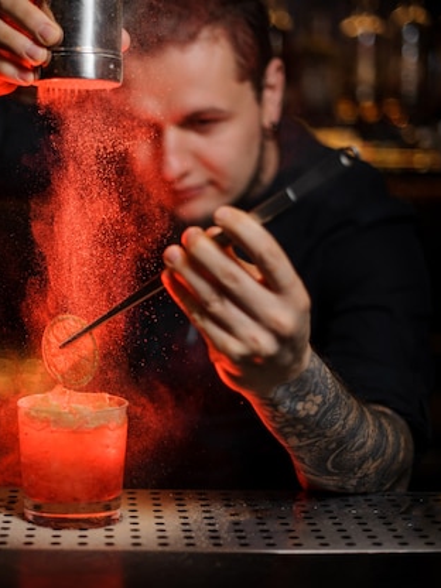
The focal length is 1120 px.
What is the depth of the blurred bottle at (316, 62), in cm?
341.6
